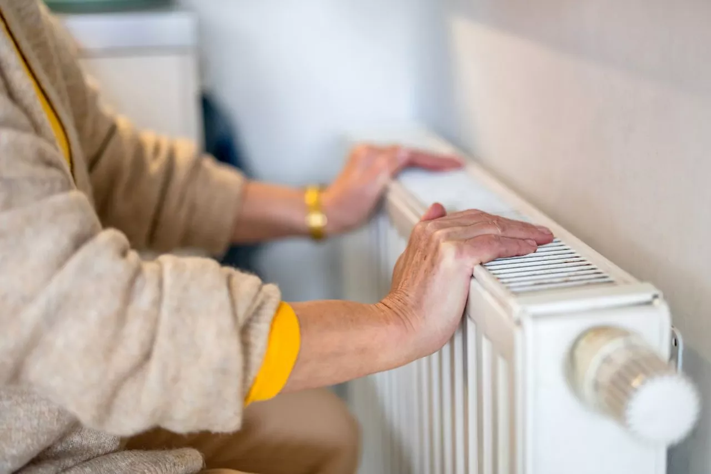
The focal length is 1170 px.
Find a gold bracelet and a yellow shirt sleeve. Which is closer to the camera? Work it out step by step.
Gold bracelet: pixel (315, 213), depth ≈ 137.5 cm
Yellow shirt sleeve: pixel (277, 356), depth ≈ 100.1 cm
Depths: 100.1 < 137.5
Closer to the camera: yellow shirt sleeve
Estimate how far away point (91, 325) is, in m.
0.952
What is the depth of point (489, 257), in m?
1.028
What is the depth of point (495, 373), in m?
0.993
